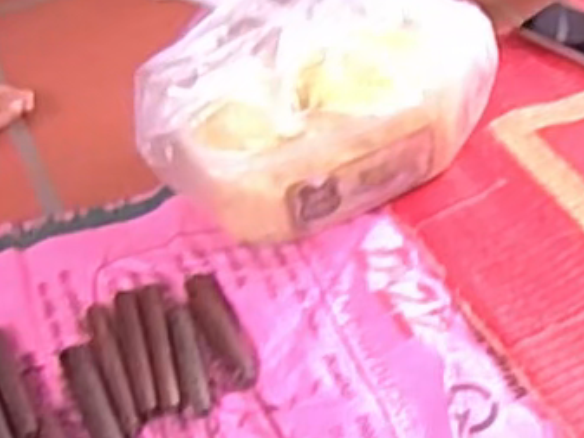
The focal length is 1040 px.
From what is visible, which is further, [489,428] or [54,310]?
[54,310]

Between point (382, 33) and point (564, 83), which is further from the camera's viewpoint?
point (564, 83)

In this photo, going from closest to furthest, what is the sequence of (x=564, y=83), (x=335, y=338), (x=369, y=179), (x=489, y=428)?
(x=489, y=428) → (x=335, y=338) → (x=369, y=179) → (x=564, y=83)

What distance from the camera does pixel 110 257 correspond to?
87.6cm

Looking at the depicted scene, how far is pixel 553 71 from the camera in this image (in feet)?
3.252

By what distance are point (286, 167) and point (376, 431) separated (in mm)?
226

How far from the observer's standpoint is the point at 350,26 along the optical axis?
87.6 cm

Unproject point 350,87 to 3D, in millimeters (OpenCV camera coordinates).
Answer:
(47, -105, 827)

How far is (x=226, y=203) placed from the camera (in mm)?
850

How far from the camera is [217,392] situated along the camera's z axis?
76.1 cm

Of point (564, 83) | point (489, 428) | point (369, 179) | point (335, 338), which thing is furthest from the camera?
point (564, 83)

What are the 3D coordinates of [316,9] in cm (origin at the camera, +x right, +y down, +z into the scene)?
(2.1, -18.3, 90.5)

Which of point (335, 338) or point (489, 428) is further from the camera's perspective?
point (335, 338)

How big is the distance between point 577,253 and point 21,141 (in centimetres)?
54.0

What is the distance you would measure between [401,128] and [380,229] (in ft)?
0.287

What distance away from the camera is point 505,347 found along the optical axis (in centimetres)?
75.8

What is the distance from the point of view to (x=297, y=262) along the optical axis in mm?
845

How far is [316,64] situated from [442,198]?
0.155 metres

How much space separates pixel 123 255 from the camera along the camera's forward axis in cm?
87.6

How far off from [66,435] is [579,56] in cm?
59.4

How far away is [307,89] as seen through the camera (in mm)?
853

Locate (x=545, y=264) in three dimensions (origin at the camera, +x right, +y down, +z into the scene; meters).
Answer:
(0.200, 0.036, 0.811)

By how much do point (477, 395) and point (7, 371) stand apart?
0.346m
